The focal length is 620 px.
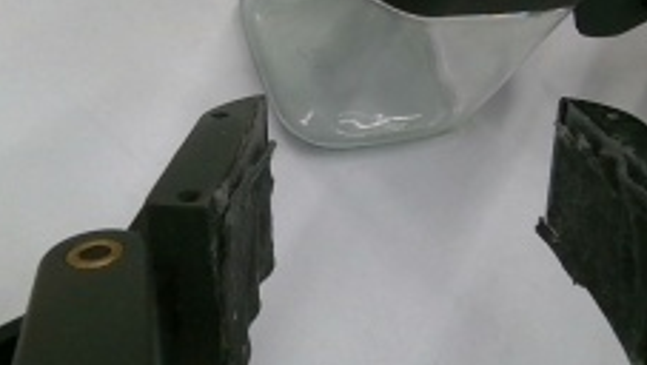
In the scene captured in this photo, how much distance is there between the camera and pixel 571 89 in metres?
0.24

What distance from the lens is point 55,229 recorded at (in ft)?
0.51

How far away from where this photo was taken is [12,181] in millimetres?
157

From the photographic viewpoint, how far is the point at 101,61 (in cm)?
18.1

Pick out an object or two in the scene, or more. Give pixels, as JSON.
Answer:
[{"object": "glass", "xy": [374, 52]}]

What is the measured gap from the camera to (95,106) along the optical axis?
0.17 meters

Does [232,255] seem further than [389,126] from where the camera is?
No

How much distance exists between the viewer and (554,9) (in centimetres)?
14.6

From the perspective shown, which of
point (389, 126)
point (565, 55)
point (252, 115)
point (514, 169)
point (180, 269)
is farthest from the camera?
point (565, 55)

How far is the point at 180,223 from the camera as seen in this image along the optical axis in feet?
0.24

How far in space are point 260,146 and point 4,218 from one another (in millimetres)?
88

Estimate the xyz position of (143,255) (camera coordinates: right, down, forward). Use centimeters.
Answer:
(-2.0, 0.8, 7.2)

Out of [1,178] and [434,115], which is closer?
[1,178]

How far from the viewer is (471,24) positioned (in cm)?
14.1

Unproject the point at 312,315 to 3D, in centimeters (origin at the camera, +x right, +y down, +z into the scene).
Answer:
(-0.3, 3.4, 16.6)

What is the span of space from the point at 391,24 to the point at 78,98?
0.297 ft

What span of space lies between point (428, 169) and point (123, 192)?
93 mm
